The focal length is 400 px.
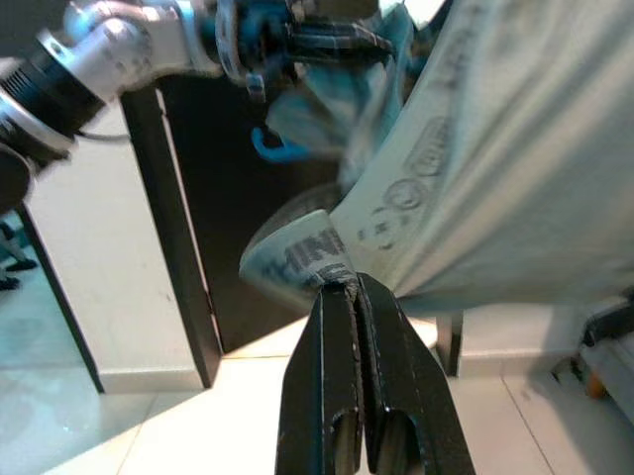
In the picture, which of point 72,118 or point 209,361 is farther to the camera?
point 209,361

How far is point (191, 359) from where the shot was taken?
1.05 meters

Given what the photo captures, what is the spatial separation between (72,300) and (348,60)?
3.297 feet

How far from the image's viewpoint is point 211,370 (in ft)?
3.61

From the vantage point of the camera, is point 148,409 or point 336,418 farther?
point 148,409

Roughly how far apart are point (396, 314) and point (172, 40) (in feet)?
1.00

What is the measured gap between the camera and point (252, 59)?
1.000ft

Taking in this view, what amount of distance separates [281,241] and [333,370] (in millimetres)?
47

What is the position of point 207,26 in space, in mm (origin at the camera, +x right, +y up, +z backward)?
(-81, 154, -303)

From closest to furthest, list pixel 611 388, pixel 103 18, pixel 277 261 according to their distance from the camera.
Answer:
pixel 277 261 < pixel 103 18 < pixel 611 388

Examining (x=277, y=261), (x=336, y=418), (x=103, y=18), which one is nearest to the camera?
(x=336, y=418)

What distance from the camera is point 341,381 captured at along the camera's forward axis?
6.8 cm

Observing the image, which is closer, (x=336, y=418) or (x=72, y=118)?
(x=336, y=418)

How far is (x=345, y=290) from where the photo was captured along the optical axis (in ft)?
0.30

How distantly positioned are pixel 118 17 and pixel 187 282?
783 millimetres

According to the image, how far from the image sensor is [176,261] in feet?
3.18

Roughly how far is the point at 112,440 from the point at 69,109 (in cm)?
100.1

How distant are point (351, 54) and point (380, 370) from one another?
0.28 metres

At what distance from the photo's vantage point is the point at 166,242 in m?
0.95

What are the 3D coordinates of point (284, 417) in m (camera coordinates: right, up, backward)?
(-0.005, -0.031, -0.066)

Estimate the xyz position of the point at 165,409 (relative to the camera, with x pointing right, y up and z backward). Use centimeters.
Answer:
(-40.0, -48.1, -107.2)

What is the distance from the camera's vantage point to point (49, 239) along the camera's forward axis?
0.96 m

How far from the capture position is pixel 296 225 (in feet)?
0.38
